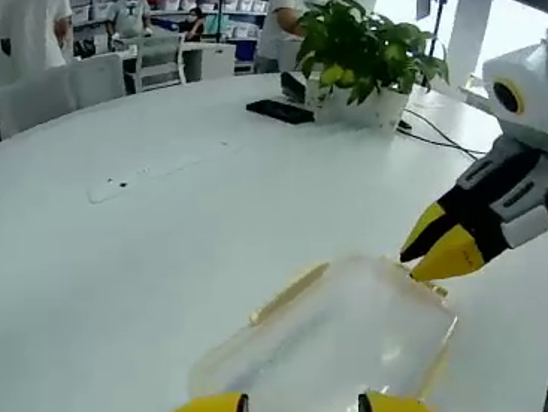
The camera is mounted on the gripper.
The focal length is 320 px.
Question: Does the surface at (541, 64) or the surface at (526, 184) sit farther from the camera?
Answer: The surface at (526, 184).

Question: Which has the larger depth value, the surface at (133, 324) or the surface at (123, 144)?
Answer: The surface at (123, 144).

Question: Which lies at a shorter distance from the camera: the surface at (259, 90) or the surface at (159, 32)?
Answer: The surface at (259, 90).

Question: Depth estimate for the surface at (159, 23), please. Roughly is fine.
Answer: 177 inches.

